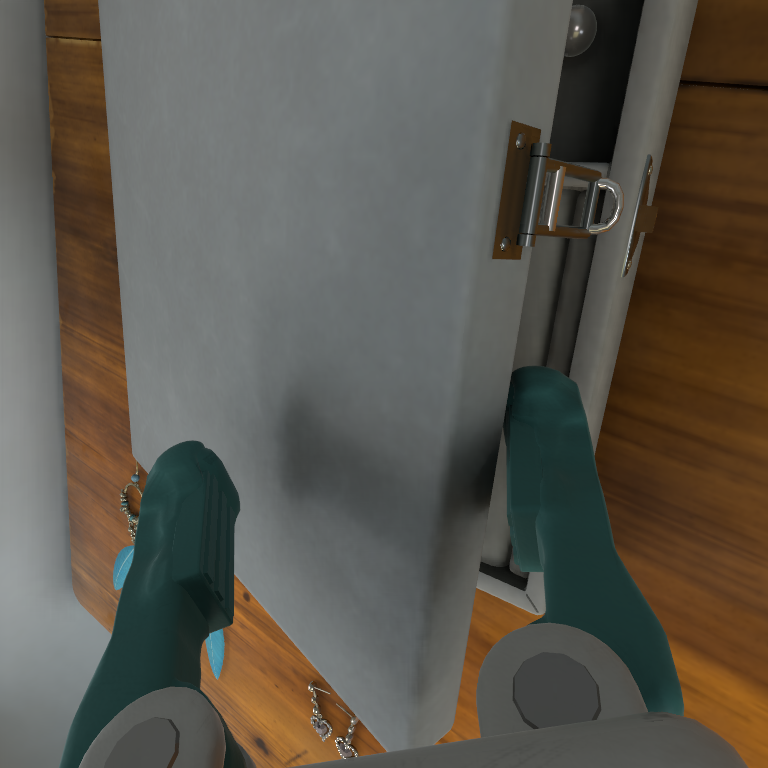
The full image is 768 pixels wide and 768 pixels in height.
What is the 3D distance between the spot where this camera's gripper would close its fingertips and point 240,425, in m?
0.04

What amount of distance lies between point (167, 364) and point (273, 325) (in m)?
0.08

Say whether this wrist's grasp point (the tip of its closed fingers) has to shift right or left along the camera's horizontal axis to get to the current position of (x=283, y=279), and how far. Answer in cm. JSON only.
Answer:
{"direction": "left", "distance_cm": 1.9}

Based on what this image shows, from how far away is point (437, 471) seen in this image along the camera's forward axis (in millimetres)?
91

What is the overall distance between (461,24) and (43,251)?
35.4 centimetres

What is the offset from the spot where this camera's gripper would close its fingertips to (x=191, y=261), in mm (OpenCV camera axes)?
(-54, -52, 36)

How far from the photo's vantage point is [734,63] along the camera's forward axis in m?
0.13

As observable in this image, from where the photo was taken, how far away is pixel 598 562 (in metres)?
0.07

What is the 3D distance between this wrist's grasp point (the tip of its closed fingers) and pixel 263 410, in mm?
32

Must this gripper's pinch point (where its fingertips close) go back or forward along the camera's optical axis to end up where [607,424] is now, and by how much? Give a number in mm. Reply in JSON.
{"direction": "forward", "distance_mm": 49}

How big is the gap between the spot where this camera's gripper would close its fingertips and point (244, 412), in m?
0.04

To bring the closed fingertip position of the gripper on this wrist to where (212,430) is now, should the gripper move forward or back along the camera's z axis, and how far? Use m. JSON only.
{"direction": "forward", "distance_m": 0.043}

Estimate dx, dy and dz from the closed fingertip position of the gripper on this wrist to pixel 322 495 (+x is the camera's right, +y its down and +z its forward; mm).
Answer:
(-10, 12, -1)

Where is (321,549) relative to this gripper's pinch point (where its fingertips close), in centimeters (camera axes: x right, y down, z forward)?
(-1.0, 2.6, 0.3)

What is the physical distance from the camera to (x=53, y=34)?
11.33 inches

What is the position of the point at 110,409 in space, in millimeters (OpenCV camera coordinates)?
(-183, 17, 342)

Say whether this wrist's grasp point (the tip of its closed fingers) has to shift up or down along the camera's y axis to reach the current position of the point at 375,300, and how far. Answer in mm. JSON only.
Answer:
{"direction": "up", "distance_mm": 30}

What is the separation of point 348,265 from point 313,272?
12 millimetres

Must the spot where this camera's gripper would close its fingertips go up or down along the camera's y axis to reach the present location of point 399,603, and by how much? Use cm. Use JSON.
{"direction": "down", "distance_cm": 3.1}

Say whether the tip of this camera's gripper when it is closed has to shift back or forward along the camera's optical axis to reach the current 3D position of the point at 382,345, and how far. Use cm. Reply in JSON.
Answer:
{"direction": "back", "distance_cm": 2.5}
